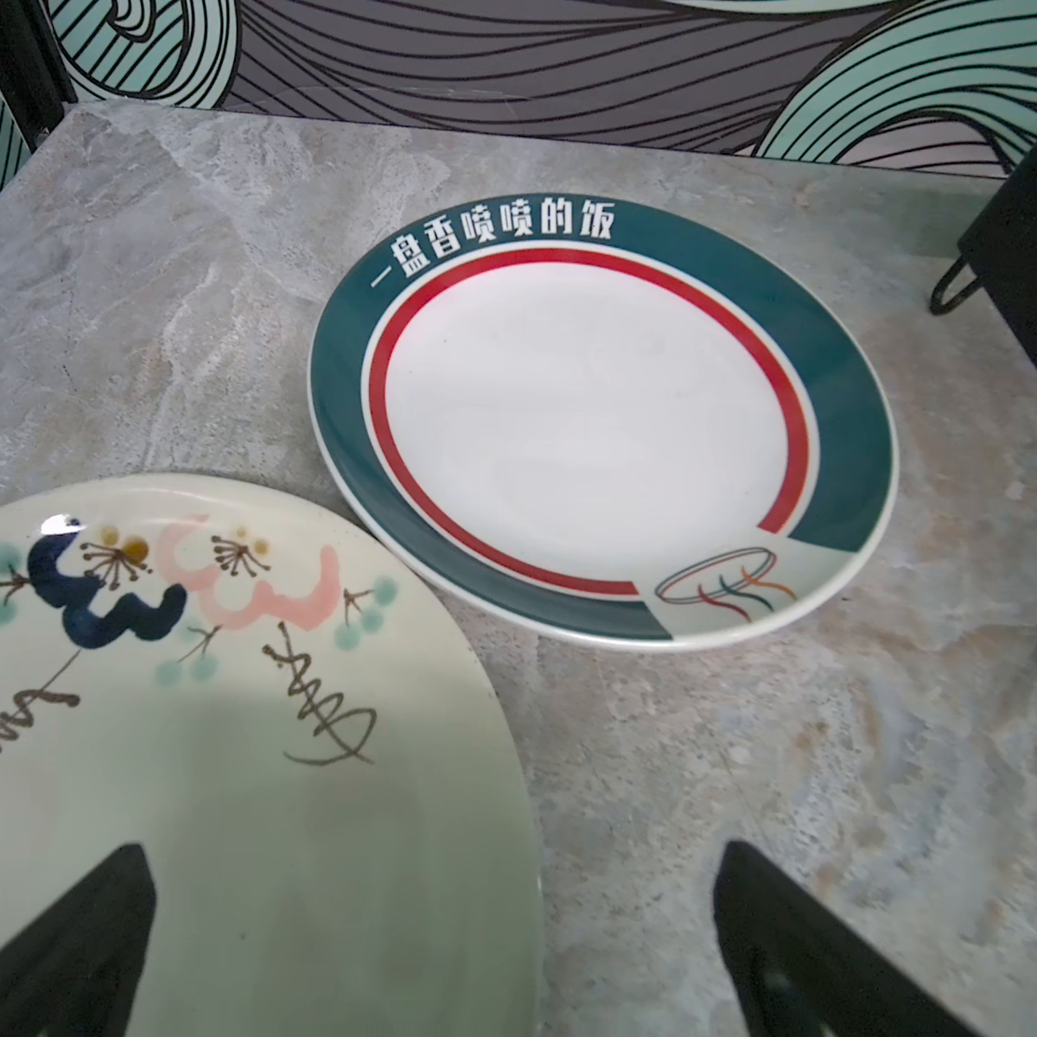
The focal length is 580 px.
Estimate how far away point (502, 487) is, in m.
0.196
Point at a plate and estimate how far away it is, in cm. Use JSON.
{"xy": [603, 423], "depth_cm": 21.2}
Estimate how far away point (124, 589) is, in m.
0.173
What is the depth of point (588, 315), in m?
0.239
